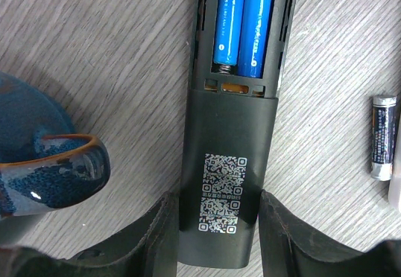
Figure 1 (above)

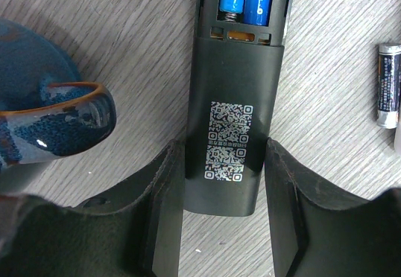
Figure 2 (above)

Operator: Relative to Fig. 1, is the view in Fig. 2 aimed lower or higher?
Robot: lower
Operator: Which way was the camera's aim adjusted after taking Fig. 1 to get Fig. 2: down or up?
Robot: down
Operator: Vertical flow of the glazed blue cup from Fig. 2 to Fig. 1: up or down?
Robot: down
